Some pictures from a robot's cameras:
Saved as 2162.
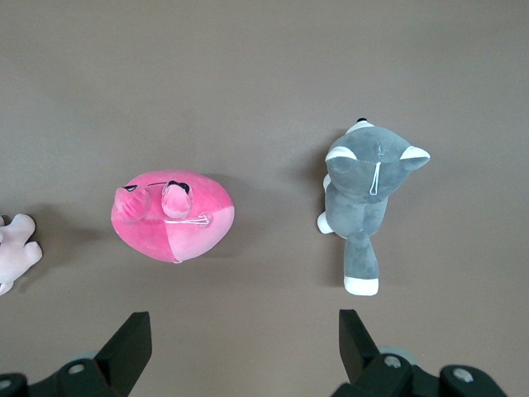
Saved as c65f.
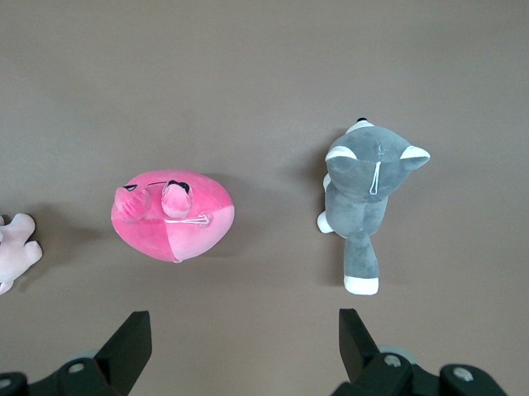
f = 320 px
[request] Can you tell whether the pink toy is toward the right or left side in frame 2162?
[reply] left
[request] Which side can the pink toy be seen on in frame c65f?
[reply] left
